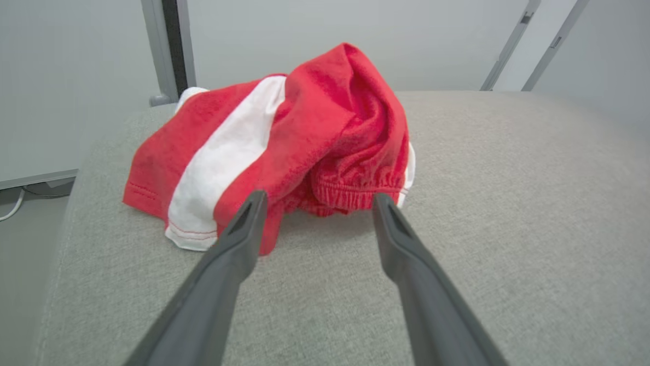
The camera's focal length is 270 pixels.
The surface at <596, 216> sits deeper in the scene than the surface at <212, 218>, by 4.5 in.
The surface at <56, 362> lies at roughly 5.4 in from the camera.
The distance between the lens and the surface at <152, 287> is 6.4 in.
Of the surface at <451, 86> and the surface at <273, 314>, the lower depth value goes to the surface at <273, 314>.
From the look of it, the surface at <489, 311> is 7.0 in from the camera.
Going straight from the surface at <56, 362> to the surface at <212, 218> covers 4.6 in.
